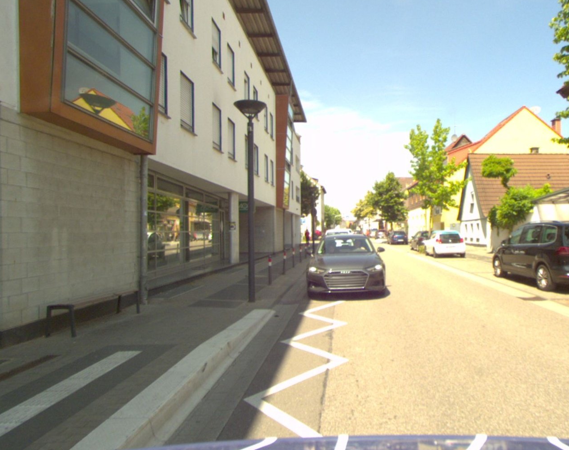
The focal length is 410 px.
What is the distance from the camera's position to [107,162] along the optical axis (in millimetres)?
7892

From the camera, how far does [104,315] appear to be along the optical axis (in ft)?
25.1

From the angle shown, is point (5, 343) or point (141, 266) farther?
point (141, 266)

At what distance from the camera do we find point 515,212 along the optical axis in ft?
61.7

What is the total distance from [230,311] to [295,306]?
1.46m

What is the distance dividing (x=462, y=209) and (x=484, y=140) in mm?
8087

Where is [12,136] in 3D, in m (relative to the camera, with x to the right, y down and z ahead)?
(-3.39, -1.13, 5.84)

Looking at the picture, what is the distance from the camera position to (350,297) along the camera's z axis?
9.67 m

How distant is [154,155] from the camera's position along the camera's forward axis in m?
9.58

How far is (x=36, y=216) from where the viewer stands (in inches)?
244

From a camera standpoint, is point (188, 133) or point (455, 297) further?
point (188, 133)

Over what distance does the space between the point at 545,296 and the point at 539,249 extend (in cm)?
118

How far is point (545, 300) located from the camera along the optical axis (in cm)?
820

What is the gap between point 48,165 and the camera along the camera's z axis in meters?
6.44

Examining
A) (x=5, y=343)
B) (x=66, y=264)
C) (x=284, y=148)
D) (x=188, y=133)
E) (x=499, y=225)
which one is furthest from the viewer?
(x=284, y=148)

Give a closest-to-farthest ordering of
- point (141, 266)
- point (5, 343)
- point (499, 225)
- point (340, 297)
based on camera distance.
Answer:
1. point (5, 343)
2. point (141, 266)
3. point (340, 297)
4. point (499, 225)

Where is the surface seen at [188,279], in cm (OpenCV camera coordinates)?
(-264, 159, 1243)

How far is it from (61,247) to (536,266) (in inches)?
387

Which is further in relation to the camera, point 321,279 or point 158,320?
point 321,279

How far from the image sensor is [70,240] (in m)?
6.84

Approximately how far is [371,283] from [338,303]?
865 mm

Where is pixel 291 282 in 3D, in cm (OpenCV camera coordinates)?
(34, 187, 1336)

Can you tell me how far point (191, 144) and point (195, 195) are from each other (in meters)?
5.40
